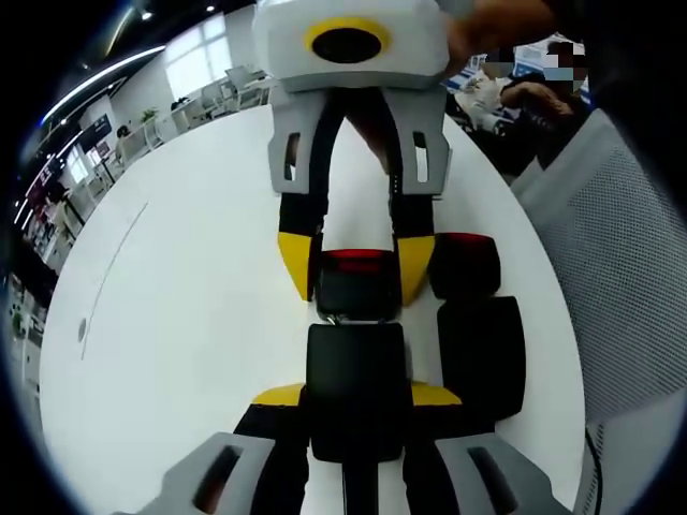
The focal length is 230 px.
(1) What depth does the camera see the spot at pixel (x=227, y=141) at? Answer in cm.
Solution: Looks like 34.5 centimetres.
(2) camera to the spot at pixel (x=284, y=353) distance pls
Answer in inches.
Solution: It's roughly 5.5 inches from the lens.
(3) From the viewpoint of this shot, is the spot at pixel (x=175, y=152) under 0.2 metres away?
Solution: no
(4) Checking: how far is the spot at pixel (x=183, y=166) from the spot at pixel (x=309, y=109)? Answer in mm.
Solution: 386 millimetres
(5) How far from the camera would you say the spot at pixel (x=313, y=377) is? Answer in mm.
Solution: Roughly 102 millimetres.
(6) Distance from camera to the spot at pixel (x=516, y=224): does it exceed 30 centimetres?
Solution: no
